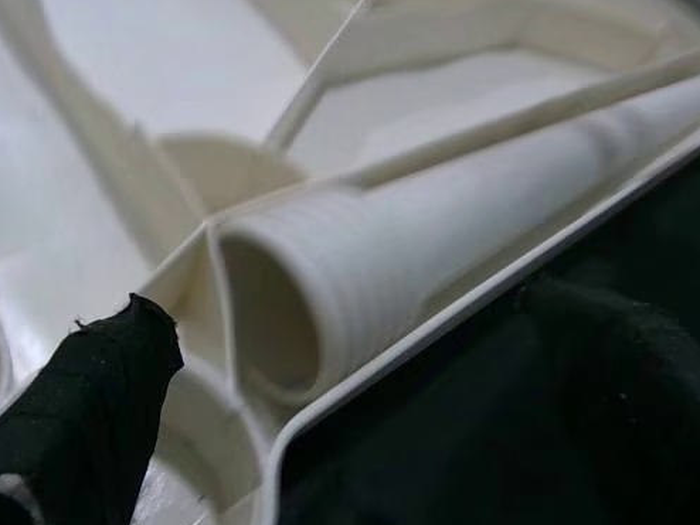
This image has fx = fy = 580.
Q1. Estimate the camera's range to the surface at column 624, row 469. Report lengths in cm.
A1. 7.5 cm

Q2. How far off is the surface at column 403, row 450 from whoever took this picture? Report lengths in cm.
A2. 17.8 cm

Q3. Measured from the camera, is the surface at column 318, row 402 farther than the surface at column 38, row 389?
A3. yes

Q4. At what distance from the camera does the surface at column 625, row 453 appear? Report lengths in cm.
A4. 7.5 cm

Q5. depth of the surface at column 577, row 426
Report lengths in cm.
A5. 8.5 cm

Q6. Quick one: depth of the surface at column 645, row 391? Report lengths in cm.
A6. 7.2 cm

